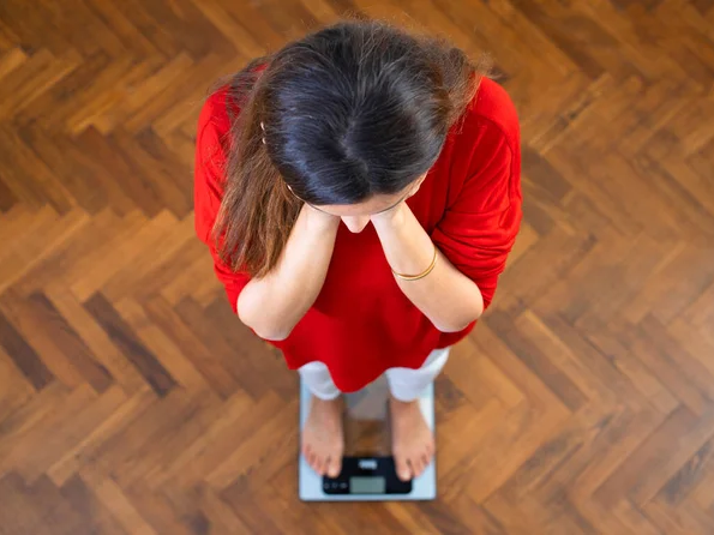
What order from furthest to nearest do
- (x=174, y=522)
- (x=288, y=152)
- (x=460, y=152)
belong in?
1. (x=174, y=522)
2. (x=460, y=152)
3. (x=288, y=152)

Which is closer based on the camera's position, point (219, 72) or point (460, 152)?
point (460, 152)

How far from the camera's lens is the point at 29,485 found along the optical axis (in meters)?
1.49

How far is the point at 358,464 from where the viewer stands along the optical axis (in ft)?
4.90

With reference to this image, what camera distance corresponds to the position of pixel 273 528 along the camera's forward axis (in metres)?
1.46

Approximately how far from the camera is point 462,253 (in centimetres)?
79

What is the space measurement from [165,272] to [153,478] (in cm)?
45

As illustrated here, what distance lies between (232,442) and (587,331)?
0.82 metres

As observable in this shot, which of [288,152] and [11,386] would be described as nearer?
[288,152]

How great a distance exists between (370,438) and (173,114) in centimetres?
89

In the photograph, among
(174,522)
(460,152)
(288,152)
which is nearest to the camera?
(288,152)

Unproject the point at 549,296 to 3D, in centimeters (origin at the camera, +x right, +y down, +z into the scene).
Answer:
(43, 7, 156)

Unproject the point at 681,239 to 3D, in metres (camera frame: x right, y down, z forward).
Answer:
(0.74, -0.06, 1.59)

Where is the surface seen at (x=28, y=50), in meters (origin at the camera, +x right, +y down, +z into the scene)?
(-0.81, -0.53, 1.71)

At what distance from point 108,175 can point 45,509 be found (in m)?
0.75

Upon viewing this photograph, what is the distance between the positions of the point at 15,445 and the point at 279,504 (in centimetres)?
59

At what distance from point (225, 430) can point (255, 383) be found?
12 centimetres

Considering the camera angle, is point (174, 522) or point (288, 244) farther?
point (174, 522)

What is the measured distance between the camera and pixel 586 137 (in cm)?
164

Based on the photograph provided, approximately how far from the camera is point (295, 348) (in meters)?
1.00

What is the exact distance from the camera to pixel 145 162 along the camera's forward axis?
164 cm

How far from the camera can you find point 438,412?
1.52 m

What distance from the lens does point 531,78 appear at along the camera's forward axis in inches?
65.8
